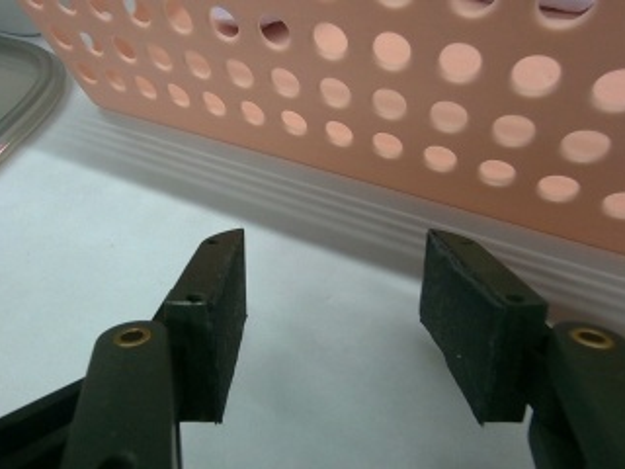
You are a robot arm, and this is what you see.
Operator: Find the distance between the pink basket wall located at [434, 108] and the camera. Measure in mm.
Robot: about 103 mm
Operator: The pink basket wall located at [434, 108] is how far from the surface at [430, 428] in mm?
Robot: about 78 mm
Operator: Is the separation between the surface at [211, 391] and the camera under 30 mm? Reply YES or NO.
Robot: NO
Operator: Find the real distance, not the image one, between the surface at [436, 26] and the surface at [194, 358]. Measure in mm.
Robot: about 79 mm
Operator: Which is at less depth: the surface at [430, 428] or the surface at [141, 206]?
Robot: the surface at [430, 428]
Operator: Which is closest to the camera between the surface at [186, 165] and the surface at [569, 75]?
Robot: the surface at [569, 75]
